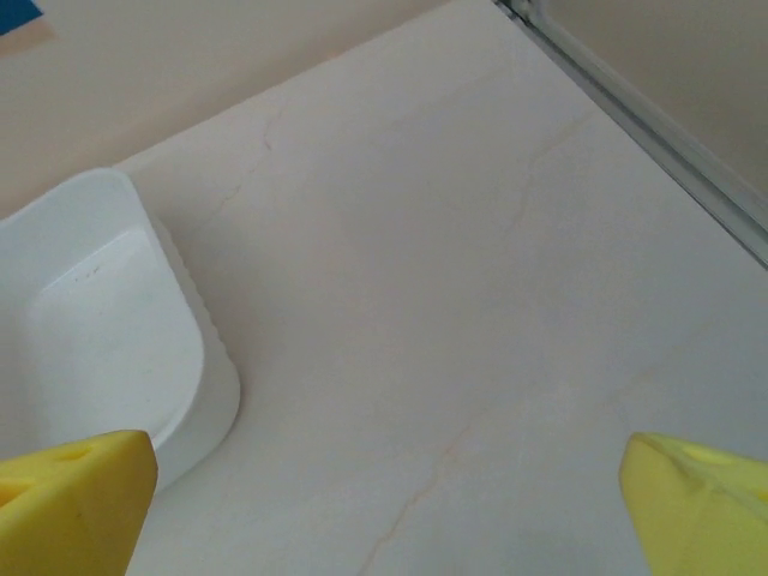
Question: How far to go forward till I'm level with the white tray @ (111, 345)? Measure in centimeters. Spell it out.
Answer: twenty-two centimetres

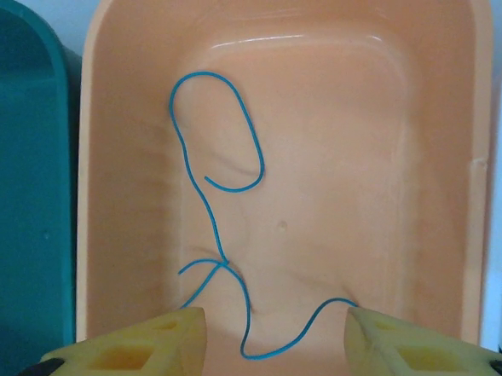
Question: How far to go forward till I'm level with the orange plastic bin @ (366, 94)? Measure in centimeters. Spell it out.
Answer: twelve centimetres

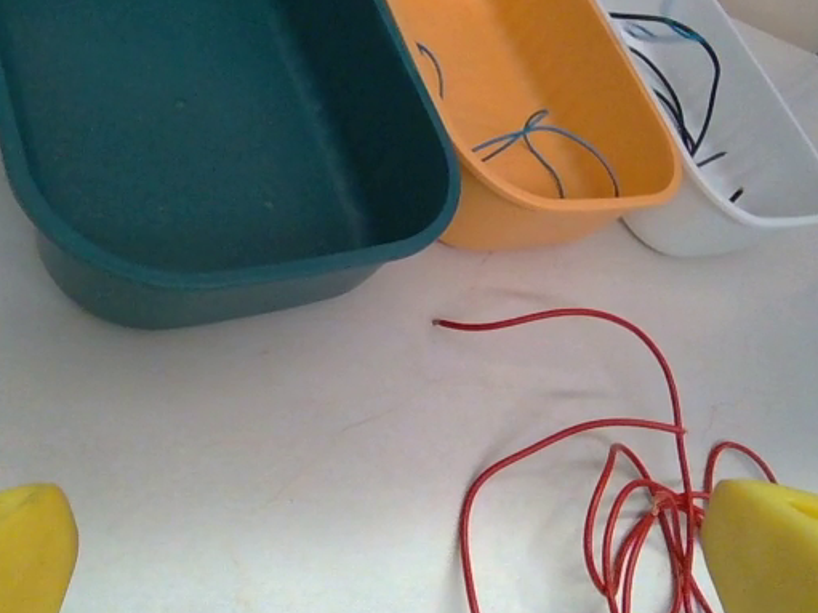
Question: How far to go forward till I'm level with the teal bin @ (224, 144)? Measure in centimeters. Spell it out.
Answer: twenty-two centimetres

